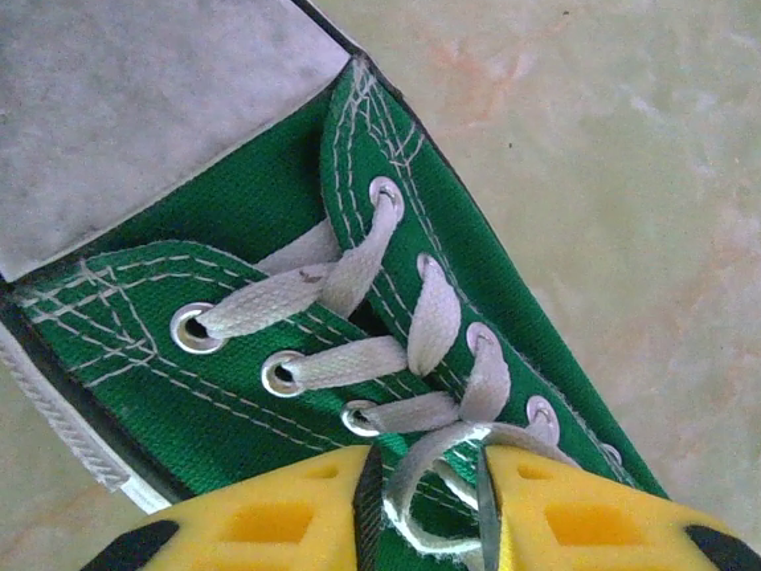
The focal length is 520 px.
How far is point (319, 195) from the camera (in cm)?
9.2
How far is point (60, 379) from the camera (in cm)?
8.3
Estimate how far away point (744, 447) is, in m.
0.179
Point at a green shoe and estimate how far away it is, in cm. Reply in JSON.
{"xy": [260, 280], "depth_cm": 8.6}
